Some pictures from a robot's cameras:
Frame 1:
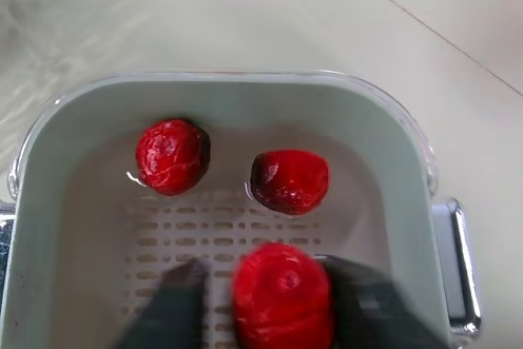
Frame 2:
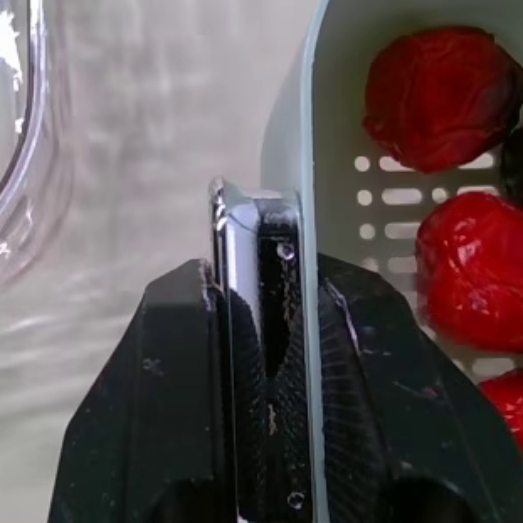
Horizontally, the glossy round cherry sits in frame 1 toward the left.
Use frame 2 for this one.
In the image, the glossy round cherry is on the right.
